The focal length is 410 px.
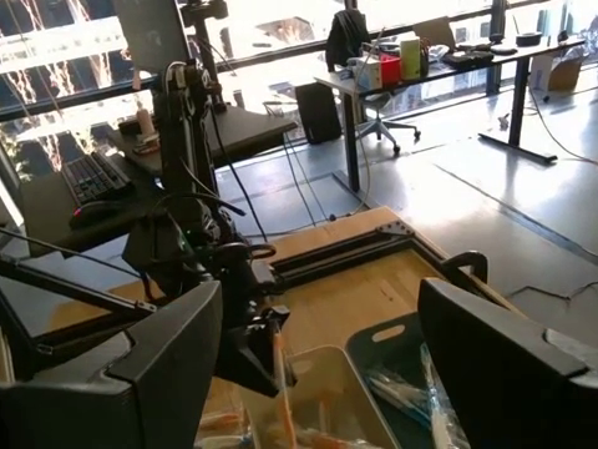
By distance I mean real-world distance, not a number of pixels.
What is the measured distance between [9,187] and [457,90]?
421.0cm

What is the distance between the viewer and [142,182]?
113.7 cm

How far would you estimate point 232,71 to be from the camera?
11.290ft

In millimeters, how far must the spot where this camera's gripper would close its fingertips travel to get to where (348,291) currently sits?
640

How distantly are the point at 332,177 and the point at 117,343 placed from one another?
3115 mm

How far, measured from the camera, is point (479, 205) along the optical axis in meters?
2.539

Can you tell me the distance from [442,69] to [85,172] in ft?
6.831

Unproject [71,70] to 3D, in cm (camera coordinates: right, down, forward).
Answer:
(-181.9, -123.0, 314.8)

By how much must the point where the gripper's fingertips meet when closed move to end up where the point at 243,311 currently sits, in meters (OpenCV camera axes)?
(-0.069, 0.077, 0.334)

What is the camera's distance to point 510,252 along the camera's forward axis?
2.101 m

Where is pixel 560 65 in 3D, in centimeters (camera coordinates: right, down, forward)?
(254.9, -155.3, 395.7)

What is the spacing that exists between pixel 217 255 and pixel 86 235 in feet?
2.170

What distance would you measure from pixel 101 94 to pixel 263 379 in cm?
350.5

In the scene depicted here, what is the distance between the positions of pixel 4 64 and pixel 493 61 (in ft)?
11.432

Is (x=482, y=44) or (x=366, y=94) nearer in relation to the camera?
(x=366, y=94)

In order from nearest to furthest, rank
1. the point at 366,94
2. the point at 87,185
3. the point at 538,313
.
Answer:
1. the point at 87,185
2. the point at 538,313
3. the point at 366,94

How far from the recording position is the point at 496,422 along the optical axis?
7.5 centimetres

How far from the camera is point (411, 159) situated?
129.76 inches

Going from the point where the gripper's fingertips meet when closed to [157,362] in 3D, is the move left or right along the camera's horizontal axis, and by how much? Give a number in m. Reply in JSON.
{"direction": "left", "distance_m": 0.031}

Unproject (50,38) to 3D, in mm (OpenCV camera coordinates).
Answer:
(-1919, -1437, 3028)

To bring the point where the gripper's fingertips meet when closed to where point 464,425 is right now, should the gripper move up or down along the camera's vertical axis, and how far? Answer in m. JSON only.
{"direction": "down", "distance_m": 0.025}

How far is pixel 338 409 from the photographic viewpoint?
51.3 cm

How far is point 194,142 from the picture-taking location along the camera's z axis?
0.566 meters

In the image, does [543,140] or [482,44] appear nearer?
[482,44]

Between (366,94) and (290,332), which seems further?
(366,94)

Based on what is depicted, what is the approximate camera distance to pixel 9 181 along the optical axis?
3.222 m

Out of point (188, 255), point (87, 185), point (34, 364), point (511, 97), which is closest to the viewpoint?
point (188, 255)
